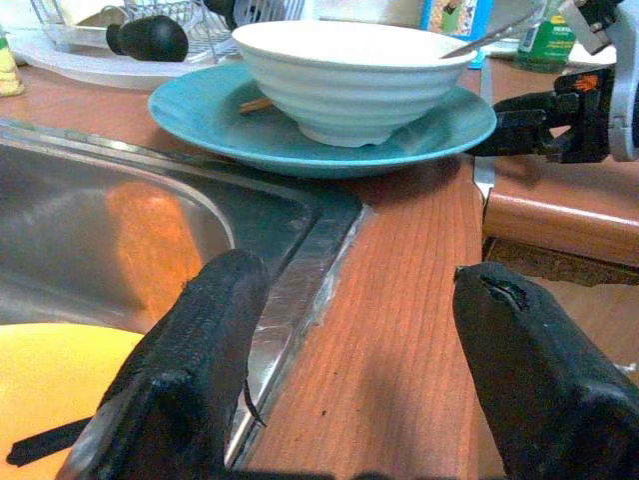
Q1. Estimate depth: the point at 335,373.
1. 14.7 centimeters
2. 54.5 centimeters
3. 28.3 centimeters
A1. 1. 14.7 centimeters

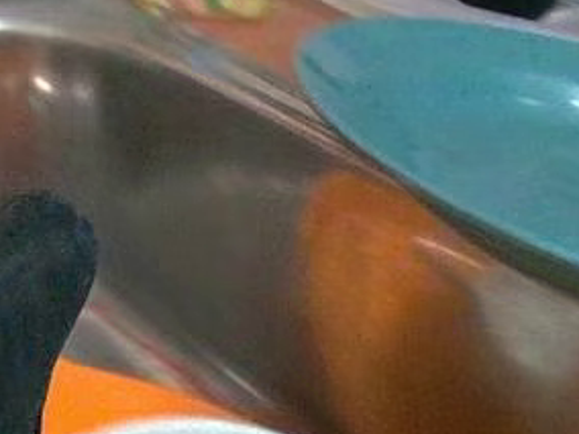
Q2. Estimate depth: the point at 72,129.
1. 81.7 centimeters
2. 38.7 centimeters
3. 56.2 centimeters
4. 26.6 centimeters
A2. 2. 38.7 centimeters

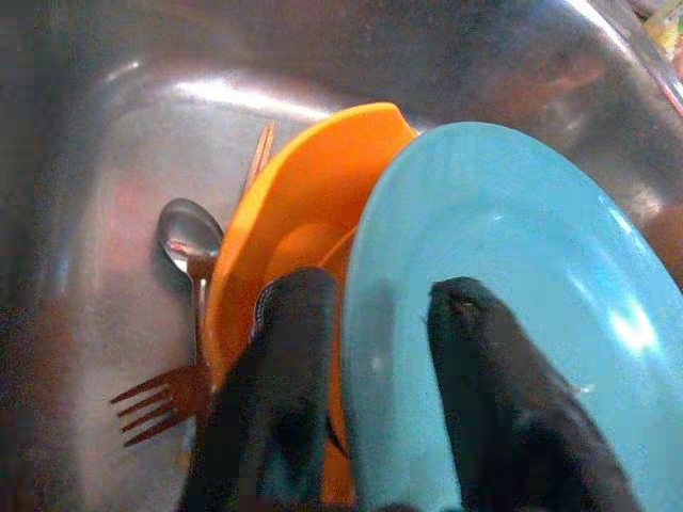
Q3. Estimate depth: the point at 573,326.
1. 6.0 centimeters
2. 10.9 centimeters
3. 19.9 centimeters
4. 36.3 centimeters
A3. 3. 19.9 centimeters

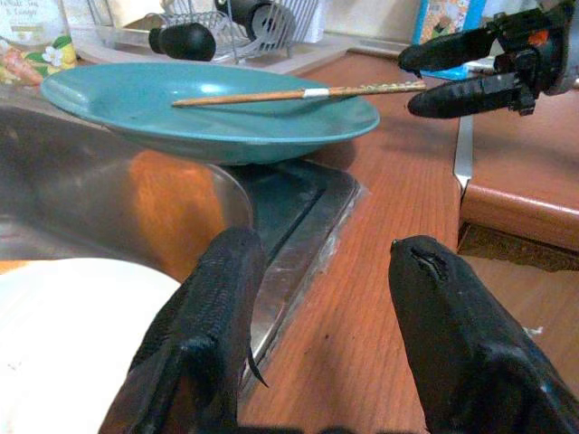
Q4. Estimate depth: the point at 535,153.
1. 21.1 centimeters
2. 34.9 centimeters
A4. 2. 34.9 centimeters

